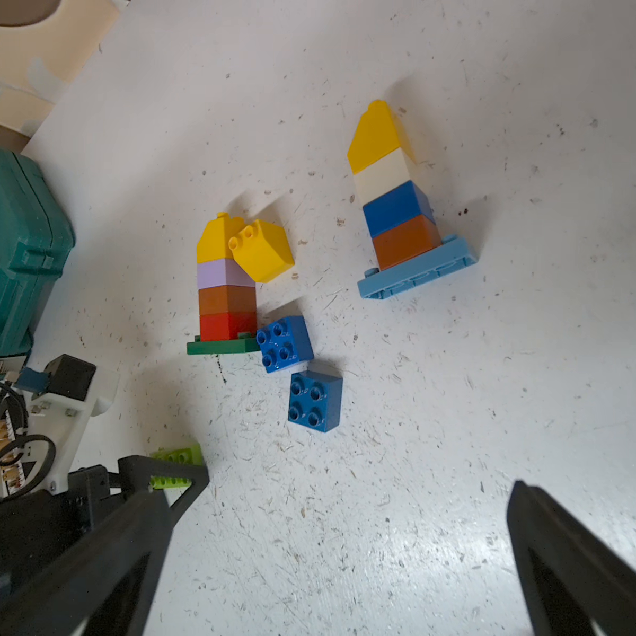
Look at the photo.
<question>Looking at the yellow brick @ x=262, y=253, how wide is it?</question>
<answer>The yellow brick @ x=262, y=253: about 4 cm.</answer>
